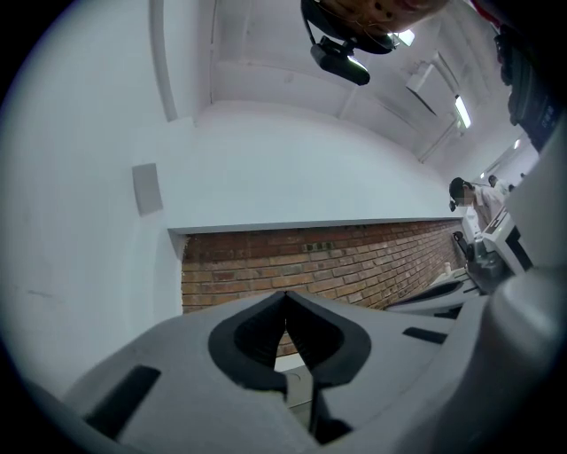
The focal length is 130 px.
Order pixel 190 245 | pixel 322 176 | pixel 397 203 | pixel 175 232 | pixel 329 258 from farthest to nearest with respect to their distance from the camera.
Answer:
pixel 397 203
pixel 322 176
pixel 329 258
pixel 190 245
pixel 175 232

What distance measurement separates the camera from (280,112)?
4.155 feet

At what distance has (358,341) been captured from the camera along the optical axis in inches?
1.72

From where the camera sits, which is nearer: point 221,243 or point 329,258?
point 221,243

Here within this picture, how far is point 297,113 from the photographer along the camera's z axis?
1.338 metres

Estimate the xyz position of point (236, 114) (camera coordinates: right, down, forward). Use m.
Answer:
(-0.473, -1.102, 1.058)

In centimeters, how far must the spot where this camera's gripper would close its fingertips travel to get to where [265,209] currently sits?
58.9

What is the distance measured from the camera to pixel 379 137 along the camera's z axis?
69.46 inches

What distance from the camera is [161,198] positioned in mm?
490

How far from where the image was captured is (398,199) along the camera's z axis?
1.032 meters

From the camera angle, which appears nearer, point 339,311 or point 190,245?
point 339,311

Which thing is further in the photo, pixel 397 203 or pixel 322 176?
pixel 397 203

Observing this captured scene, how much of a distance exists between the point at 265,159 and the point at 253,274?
0.719m

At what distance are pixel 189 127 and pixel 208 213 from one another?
744 millimetres

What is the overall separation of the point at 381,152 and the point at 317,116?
38.63 inches

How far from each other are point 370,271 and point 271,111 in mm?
1832

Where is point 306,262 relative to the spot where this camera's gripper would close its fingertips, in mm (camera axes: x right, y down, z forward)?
(116, 164, 647)

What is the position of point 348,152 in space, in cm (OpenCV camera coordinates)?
(62.9, -72.8, 114.7)

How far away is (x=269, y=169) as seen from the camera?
31.27 inches

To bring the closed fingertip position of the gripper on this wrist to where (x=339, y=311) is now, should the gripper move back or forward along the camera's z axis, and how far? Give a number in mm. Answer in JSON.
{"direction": "back", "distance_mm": 40}

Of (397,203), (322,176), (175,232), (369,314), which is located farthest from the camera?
(397,203)

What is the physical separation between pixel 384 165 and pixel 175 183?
6.343ft

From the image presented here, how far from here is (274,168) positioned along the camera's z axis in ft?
2.645

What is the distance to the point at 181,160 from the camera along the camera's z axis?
67.7 centimetres

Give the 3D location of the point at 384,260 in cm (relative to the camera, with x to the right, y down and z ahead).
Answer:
(78.1, 26.9, 88.3)

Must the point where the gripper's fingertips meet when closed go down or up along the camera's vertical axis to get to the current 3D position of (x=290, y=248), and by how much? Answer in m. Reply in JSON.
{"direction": "down", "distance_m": 0.082}

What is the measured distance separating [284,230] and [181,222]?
0.570 metres
